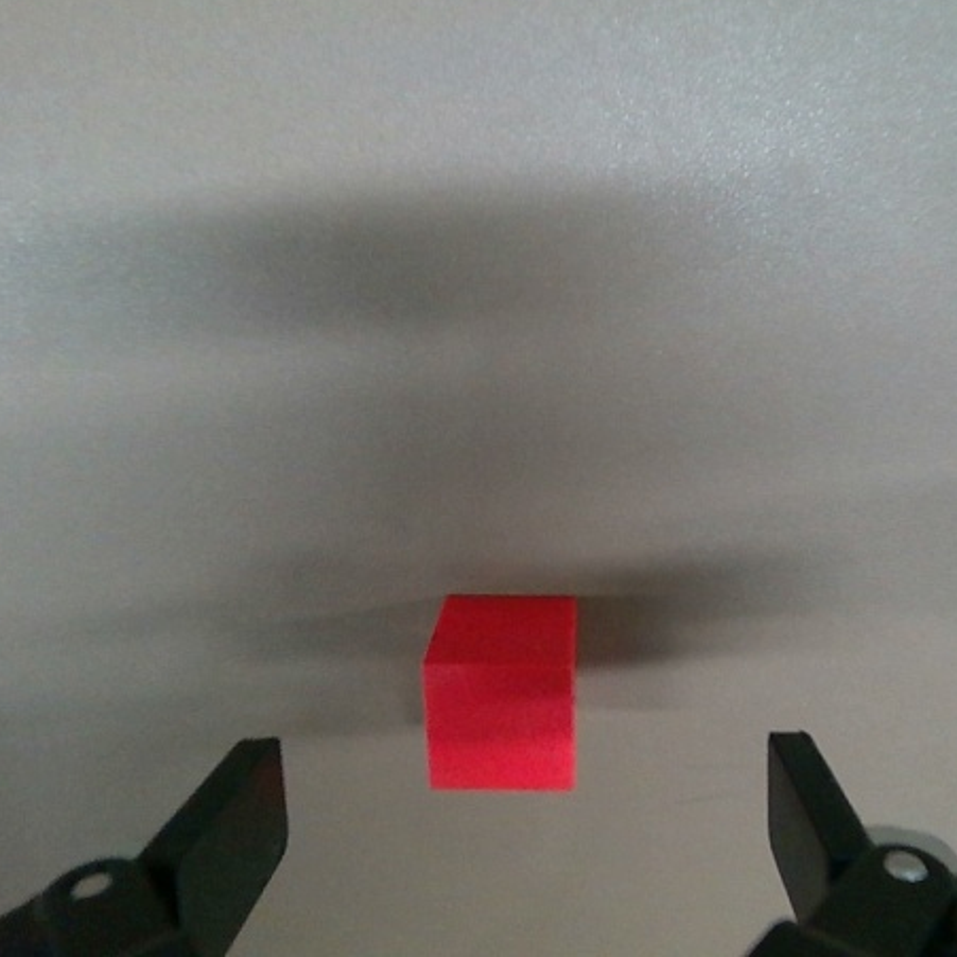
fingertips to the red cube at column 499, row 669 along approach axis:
2.7 centimetres
